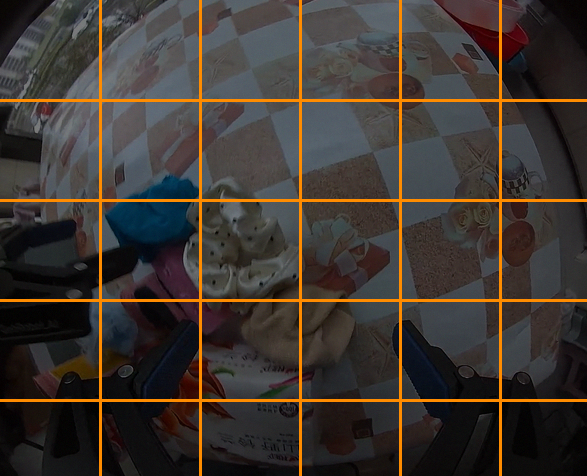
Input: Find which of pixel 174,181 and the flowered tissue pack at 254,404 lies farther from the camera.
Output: pixel 174,181
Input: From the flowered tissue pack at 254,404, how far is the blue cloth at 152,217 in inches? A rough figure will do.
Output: 6
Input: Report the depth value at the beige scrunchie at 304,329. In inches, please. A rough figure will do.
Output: 5
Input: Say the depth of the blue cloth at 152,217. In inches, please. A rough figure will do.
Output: 6
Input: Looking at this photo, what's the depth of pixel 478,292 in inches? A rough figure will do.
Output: 6
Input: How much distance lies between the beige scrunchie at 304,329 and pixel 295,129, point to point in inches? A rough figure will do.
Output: 6
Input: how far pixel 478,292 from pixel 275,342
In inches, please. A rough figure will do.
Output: 7
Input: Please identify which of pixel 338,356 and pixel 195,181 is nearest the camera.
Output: pixel 338,356
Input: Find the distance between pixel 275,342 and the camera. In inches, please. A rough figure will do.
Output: 5
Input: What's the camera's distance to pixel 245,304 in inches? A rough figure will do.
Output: 5
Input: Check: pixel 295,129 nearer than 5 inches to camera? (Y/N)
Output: N.
